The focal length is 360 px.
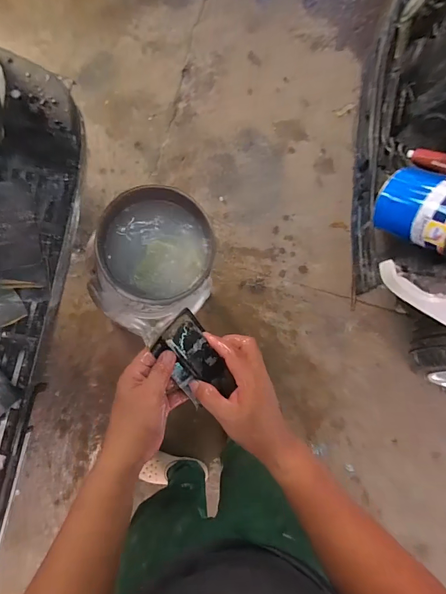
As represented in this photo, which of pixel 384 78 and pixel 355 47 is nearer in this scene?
pixel 384 78

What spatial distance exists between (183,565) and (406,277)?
34.07 inches

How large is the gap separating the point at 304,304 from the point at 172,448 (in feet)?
2.596

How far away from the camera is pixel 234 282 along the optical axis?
4.673ft

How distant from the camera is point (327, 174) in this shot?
1.582m

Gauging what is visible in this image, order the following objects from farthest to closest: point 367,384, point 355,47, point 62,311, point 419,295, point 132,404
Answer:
point 355,47 > point 367,384 > point 62,311 > point 419,295 > point 132,404

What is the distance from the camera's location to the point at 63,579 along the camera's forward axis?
27.4 centimetres

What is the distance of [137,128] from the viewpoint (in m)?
1.461

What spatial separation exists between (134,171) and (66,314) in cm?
61.2

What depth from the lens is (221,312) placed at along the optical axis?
143.8 cm

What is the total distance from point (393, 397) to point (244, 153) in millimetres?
1141

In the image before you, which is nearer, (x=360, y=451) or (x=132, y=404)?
(x=132, y=404)

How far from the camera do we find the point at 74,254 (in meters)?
1.272

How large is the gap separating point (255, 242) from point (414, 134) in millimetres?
625

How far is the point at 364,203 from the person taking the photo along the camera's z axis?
1.142 meters

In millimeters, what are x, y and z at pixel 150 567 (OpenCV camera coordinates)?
(-111, 420, 489)

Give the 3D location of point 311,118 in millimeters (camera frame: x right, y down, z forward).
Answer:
(358, -724, 1652)

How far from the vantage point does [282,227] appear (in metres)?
1.511

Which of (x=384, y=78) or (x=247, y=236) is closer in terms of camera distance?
(x=384, y=78)

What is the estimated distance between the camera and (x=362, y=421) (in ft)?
4.639

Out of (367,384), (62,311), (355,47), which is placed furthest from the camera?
(355,47)

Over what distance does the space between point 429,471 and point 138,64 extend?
6.540 feet

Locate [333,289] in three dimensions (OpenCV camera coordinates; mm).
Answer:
(423, -14, 1454)
